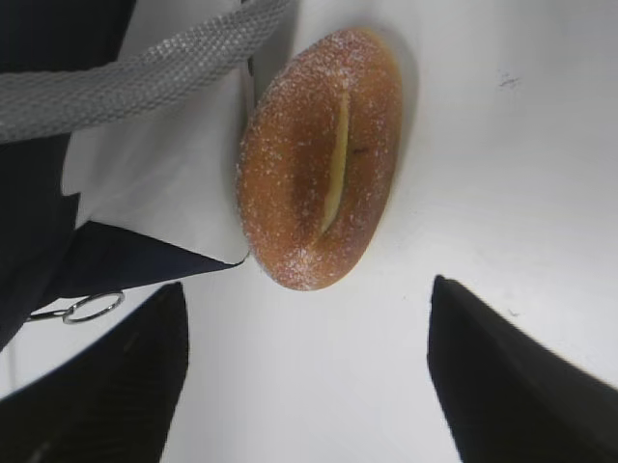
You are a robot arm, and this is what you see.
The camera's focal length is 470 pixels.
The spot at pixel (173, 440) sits 31.5cm from the camera.
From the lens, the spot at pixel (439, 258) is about 22.4cm away.
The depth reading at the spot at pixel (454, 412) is 10.4cm.
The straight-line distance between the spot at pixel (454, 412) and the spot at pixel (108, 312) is 28.9cm.
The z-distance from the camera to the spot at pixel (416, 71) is 22.1cm.
